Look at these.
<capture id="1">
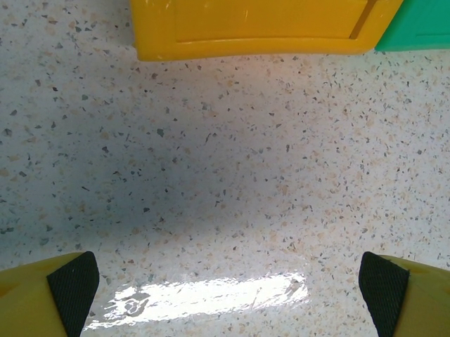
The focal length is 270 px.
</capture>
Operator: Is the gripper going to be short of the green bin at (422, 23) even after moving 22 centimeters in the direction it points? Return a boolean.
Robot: False
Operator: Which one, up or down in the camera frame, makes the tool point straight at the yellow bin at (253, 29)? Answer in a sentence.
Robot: It's up.
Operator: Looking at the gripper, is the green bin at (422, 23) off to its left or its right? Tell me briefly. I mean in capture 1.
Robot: From what I can see, right.
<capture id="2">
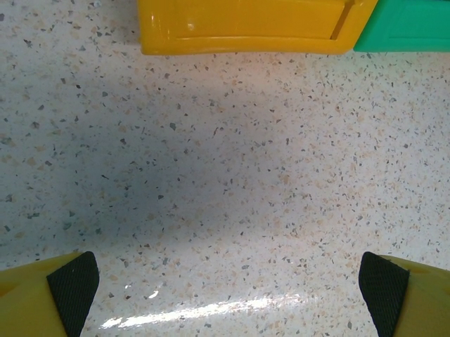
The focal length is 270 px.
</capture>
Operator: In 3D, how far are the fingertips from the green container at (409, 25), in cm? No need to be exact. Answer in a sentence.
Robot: The fingertips are 17 centimeters from the green container at (409, 25).
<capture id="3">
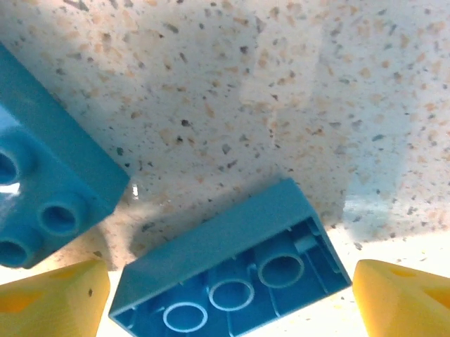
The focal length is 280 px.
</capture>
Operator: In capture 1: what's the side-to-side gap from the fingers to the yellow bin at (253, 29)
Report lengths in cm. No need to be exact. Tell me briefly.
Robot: 1 centimeter right or so.
